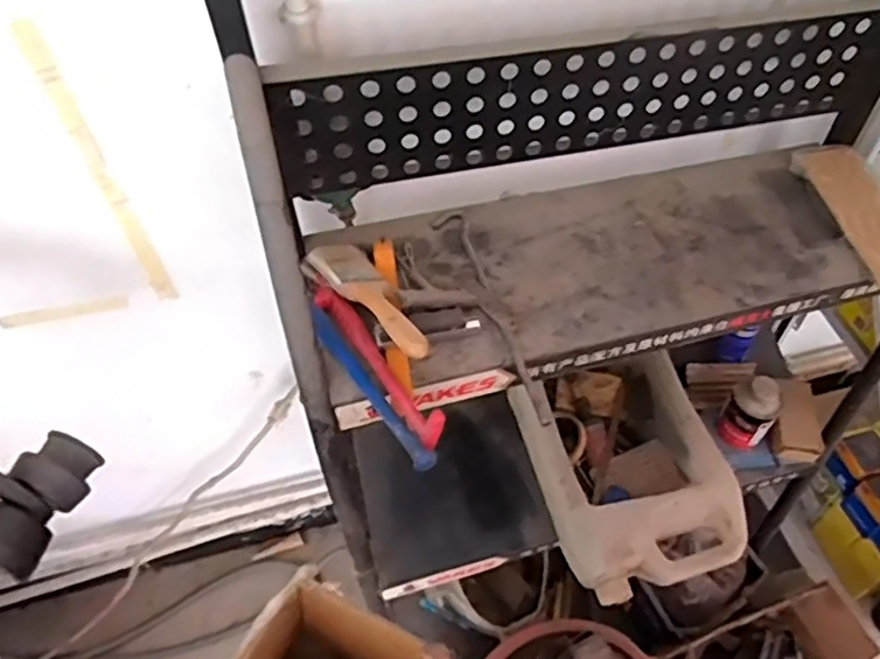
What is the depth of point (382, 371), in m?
0.608
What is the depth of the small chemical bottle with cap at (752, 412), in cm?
93.8
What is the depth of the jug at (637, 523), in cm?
90.7
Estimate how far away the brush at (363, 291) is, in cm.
64.3
